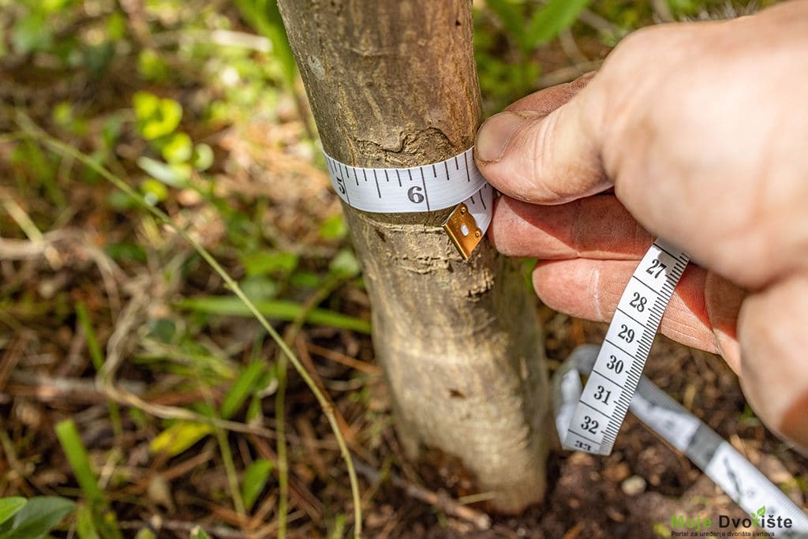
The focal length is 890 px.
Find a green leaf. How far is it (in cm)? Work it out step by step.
Location: (272, 312)
Endpoints: (173, 304), (369, 323)
Apparent span = sqrt((369 - 173)^2 + (323 - 304)^2) = 197 px
Actual span: about 8.6 cm
Depth = focal length * actual span / apparent span = 890 * 8.6 / 197 = 38.9 cm
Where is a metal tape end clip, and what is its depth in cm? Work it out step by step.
Location: (463, 230)
Endpoints: (458, 204), (470, 256)
Apparent span = sqrt((470 - 458)^2 + (256 - 204)^2) = 53 px
Actual span: about 1.5 cm
Depth = focal length * actual span / apparent span = 890 * 1.5 / 53 = 25.2 cm
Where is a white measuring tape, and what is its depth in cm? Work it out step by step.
Location: (625, 351)
Endpoints: (582, 450), (668, 245)
Apparent span = sqrt((668 - 582)^2 + (450 - 245)^2) = 222 px
Actual span: about 6.8 cm
Depth = focal length * actual span / apparent span = 890 * 6.8 / 222 = 27.3 cm
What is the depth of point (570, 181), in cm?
24.6
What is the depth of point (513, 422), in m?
0.318
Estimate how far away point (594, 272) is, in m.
0.293
